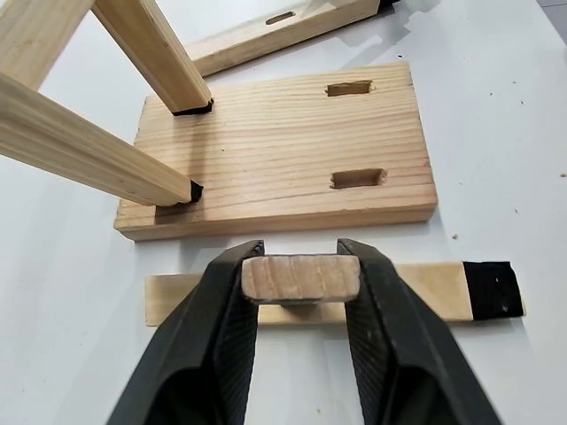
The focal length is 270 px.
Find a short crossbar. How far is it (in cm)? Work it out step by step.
Pixel: (301, 277)
Edges: (241, 280), (359, 278)
Apparent size = sqrt((359 - 241)**2 + (280 - 278)**2) = 118 px
True size ~ 3.2 cm
Depth = focal length * true size / apparent size = 270 * 3.2 / 118 = 7.3 cm
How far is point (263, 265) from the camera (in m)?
0.073
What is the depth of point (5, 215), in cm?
23.9
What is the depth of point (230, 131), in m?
0.213
